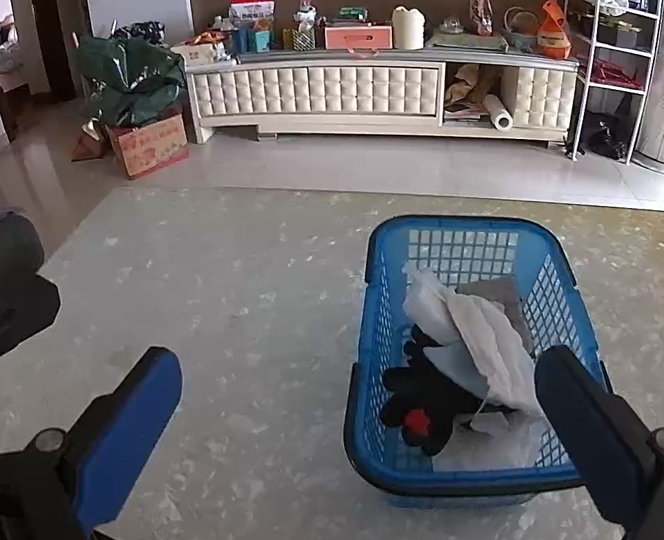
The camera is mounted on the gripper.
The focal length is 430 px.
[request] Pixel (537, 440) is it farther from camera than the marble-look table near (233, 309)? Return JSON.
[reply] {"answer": false}
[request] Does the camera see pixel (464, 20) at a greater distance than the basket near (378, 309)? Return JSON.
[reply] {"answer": true}
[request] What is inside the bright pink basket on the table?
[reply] The basket on the table is blue, not pink, and it holds a black item with a red patch and some whitish, crumpled material.
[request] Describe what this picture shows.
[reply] A gripper's jaws reach over a speckled grey surface holding a plastic basket of crumpled items, with a long white cabinet covered in household things in the background.
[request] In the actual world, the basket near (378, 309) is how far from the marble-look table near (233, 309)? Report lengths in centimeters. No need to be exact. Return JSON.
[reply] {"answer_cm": 22}
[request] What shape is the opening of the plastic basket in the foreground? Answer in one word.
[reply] Rectangular
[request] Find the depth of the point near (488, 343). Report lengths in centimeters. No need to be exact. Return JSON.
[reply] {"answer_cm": 29}
